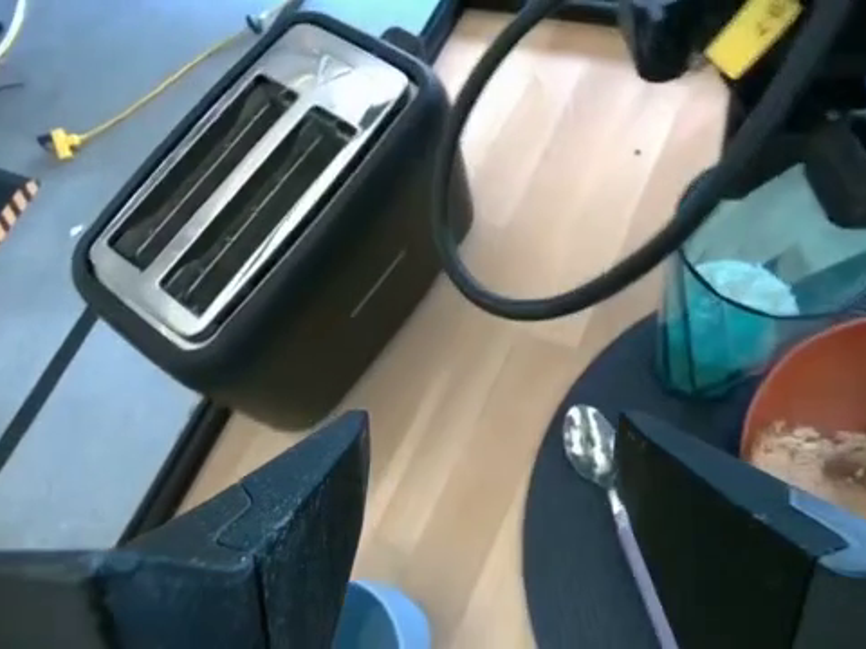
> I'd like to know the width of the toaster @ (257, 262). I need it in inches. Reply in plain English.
The span of the toaster @ (257, 262) from edge to edge is 8.9 in.
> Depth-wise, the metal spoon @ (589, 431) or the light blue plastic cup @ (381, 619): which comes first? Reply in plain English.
Between the metal spoon @ (589, 431) and the light blue plastic cup @ (381, 619), the one that comes first in depth is the light blue plastic cup.
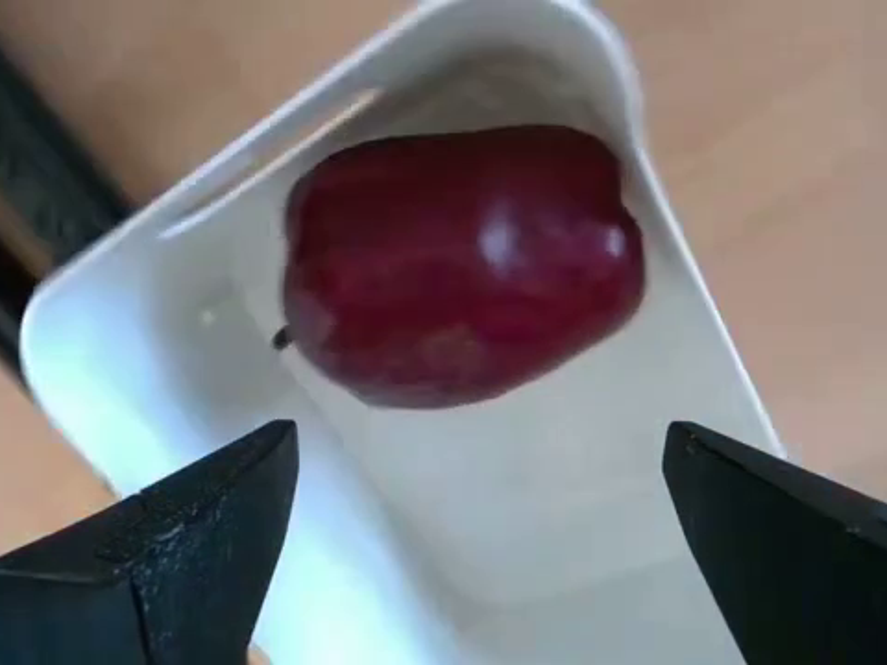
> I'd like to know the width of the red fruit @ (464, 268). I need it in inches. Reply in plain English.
The span of the red fruit @ (464, 268) from edge to edge is 2.9 in.
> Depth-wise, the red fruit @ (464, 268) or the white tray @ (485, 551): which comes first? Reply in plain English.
Between the red fruit @ (464, 268) and the white tray @ (485, 551), the one that comes first in depth is the red fruit.
